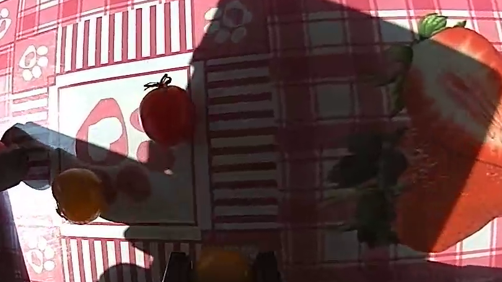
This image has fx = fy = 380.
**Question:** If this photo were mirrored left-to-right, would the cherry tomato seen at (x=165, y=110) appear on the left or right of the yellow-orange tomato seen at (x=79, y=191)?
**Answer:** left

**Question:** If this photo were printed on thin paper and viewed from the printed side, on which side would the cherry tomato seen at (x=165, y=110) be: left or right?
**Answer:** left

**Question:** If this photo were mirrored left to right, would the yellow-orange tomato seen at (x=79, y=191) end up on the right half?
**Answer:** yes

